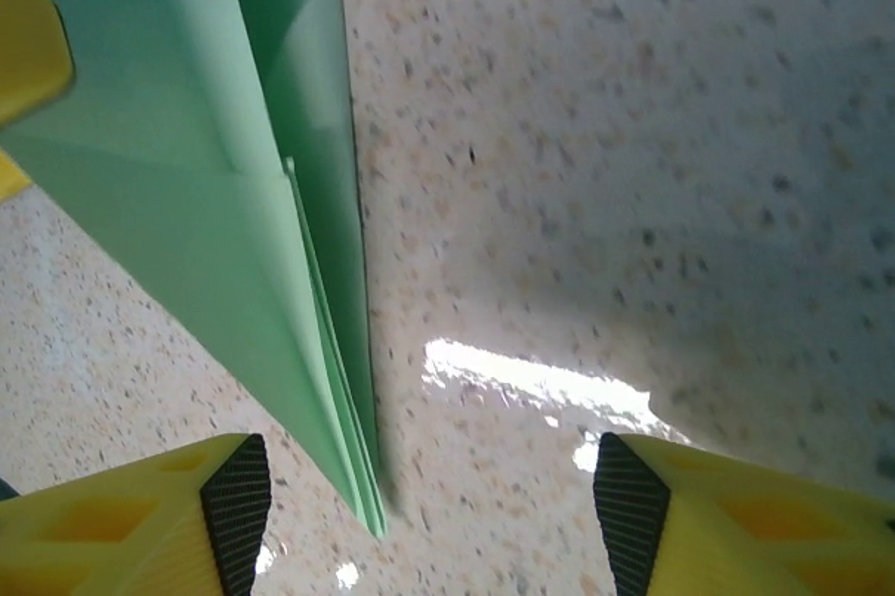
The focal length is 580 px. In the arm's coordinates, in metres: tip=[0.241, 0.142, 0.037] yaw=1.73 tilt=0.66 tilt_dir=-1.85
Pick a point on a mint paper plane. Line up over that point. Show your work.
Mint paper plane: pixel (196, 148)
Spot straight below the gripper: (522, 390)
Gap right in the picture ≈ -0.089 m
Gap up in the picture ≈ 0.049 m
Picture right, in the arm's axes = (cos(yaw), sin(yaw)) = (cos(1.73), sin(1.73)) = (-0.159, 0.987)
Picture up, in the arm's axes = (-sin(yaw), cos(yaw)) = (-0.987, -0.159)
Move = gap right · picture right + gap up · picture up = -0.089 · (-0.159, 0.987) + 0.049 · (-0.987, -0.159) = (-0.034, -0.096) m
Target = tip + move = (0.241, 0.142) + (-0.034, -0.096) = (0.207, 0.046) m
Distance to move = √((-0.034)² + (-0.096)²) = 0.102 m
Lined up to begin with (within 0.02 m)? 0.102 ≥ 0.02, so no
